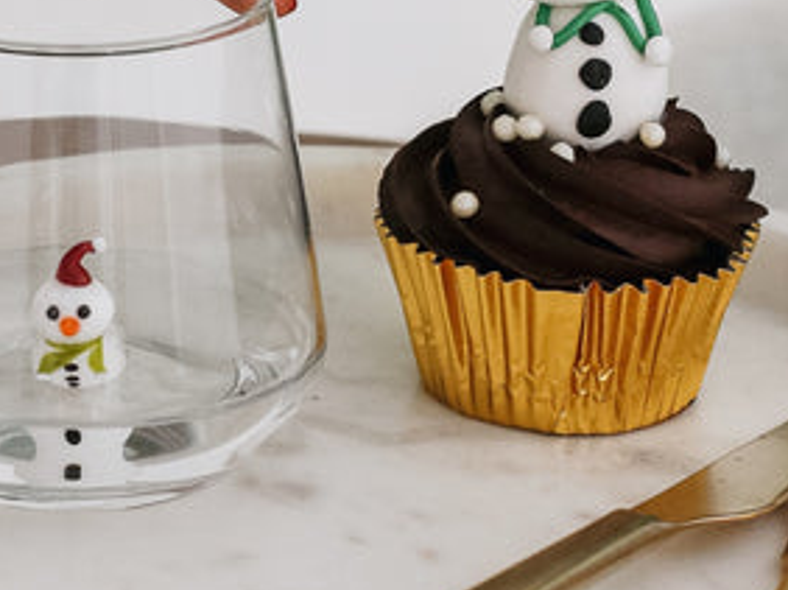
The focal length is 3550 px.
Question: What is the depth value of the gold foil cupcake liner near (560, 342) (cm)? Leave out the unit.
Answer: 64.2

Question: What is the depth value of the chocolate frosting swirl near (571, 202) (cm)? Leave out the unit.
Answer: 64.6

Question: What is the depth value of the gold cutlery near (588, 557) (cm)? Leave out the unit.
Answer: 57.1

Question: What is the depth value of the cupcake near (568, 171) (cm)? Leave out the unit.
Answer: 64.5

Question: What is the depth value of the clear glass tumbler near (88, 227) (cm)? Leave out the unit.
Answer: 59.7

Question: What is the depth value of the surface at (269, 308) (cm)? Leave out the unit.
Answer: 60.9

